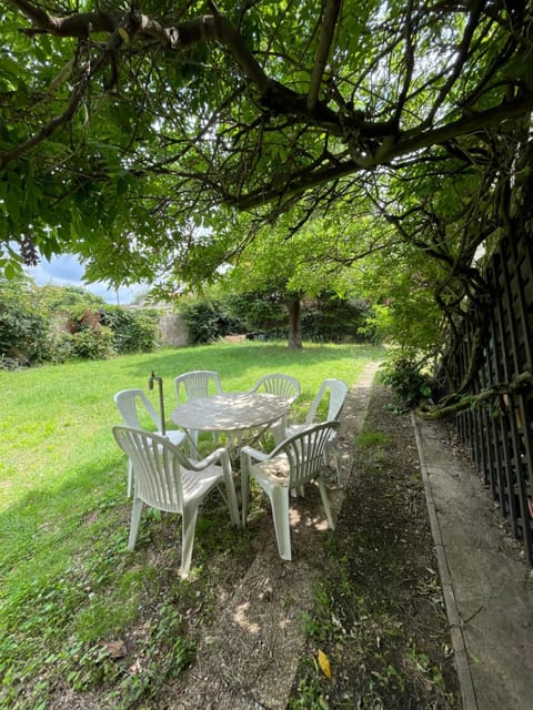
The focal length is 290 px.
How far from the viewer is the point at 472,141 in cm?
163

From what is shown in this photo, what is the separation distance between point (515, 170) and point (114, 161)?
208 centimetres

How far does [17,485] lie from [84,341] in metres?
7.68

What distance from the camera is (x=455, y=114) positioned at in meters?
1.46

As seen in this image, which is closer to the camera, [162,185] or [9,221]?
[9,221]

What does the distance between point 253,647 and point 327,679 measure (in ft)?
1.10

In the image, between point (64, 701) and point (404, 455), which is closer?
point (64, 701)

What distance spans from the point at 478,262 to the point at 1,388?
8.26 m

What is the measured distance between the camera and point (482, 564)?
167 centimetres

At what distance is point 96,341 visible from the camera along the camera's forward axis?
9.56m

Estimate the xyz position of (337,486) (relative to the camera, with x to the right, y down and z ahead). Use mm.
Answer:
(614, 1145, 2482)

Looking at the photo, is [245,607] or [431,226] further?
[431,226]

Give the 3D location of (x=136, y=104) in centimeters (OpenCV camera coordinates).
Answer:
(-50, -96, 110)

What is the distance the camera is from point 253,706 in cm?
112

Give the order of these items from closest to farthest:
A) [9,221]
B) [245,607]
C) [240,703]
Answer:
[9,221], [240,703], [245,607]

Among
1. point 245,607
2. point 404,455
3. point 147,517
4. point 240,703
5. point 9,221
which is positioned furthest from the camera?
point 404,455

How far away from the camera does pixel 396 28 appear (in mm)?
1188

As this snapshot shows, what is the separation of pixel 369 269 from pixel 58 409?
17.6 ft

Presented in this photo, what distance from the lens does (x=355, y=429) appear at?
3.61 meters

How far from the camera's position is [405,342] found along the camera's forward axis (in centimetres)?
379

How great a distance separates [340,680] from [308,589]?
0.39m

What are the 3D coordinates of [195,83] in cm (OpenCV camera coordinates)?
(-32, -123, 129)

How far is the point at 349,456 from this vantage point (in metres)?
2.98
